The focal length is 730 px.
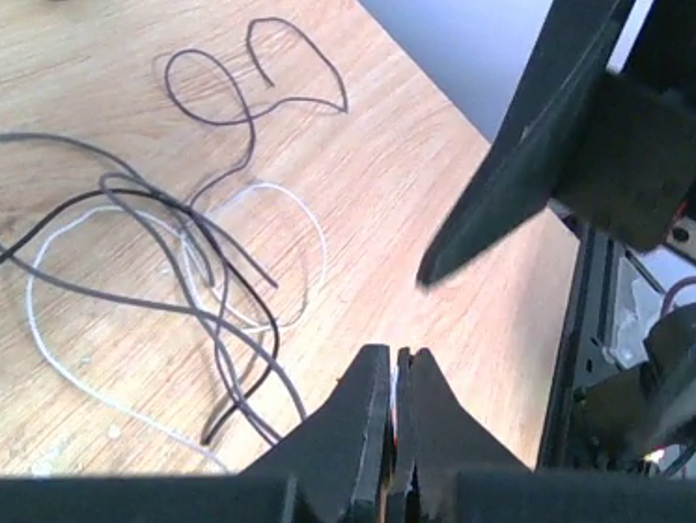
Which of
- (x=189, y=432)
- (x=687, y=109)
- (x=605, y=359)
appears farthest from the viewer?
(x=605, y=359)

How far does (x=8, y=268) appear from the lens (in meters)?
0.326

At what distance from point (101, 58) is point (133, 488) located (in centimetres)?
43.8

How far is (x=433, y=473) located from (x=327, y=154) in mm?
463

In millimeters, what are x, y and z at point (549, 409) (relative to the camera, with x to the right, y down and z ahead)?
(153, 113, 543)

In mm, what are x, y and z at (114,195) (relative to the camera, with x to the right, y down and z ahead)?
(-120, -34, 386)

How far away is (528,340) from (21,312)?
388 mm

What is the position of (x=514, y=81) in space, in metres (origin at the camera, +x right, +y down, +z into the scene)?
(0.172, -0.186, 0.751)

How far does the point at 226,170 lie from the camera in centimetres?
45.1

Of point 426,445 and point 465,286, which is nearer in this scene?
point 426,445

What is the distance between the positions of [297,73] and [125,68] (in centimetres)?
15.3

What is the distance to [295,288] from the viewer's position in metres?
0.438

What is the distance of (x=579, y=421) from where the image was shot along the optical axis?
1.762 feet

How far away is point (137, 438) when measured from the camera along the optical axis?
0.323 metres

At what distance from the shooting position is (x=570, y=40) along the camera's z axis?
0.203m

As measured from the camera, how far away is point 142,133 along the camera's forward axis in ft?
1.386

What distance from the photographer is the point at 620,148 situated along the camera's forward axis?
0.753ft

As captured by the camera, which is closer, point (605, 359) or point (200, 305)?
point (200, 305)

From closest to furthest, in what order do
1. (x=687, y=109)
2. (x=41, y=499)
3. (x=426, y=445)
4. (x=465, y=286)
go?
(x=41, y=499), (x=426, y=445), (x=687, y=109), (x=465, y=286)

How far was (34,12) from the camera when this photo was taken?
0.417 meters

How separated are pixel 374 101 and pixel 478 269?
0.166m

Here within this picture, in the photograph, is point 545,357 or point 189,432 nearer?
point 189,432

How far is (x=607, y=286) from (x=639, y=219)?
52.1 cm
